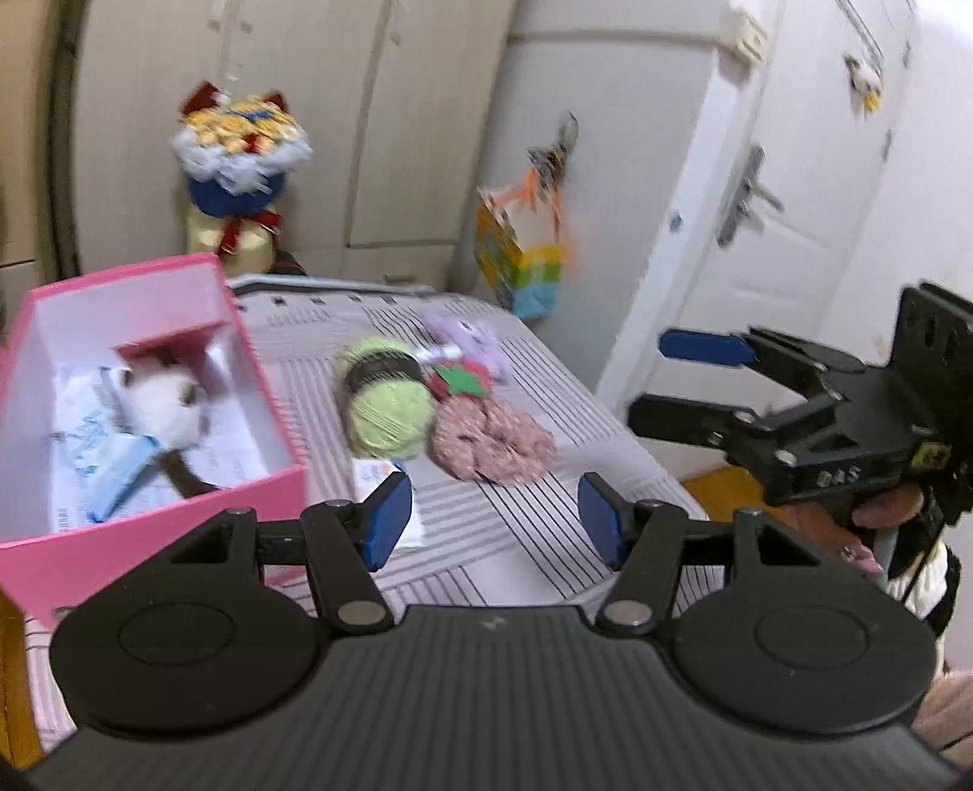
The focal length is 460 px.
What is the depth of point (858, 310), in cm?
114.8
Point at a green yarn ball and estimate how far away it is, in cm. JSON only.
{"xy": [390, 415], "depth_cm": 34.8}
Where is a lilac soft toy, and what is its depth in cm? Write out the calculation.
Location: (478, 344)
Edges: (434, 314), (510, 366)
Size in pixels = sqrt((510 - 434)**2 + (366 - 314)**2) = 92 px
Actual size ~ 10.6 cm
Distance = focal length * actual size / size in pixels = 460 * 10.6 / 92 = 53.0 cm
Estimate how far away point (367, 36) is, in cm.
80.3
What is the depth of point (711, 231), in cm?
79.2
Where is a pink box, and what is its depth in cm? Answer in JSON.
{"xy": [120, 314], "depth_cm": 32.4}
